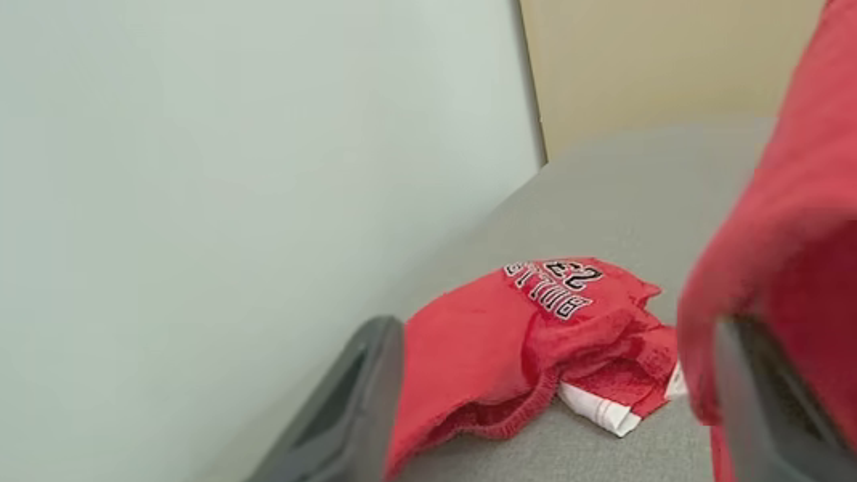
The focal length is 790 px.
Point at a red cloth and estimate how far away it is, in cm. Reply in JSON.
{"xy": [544, 322], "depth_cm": 49.1}
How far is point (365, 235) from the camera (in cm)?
90.7
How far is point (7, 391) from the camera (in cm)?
50.3
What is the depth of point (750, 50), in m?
1.191
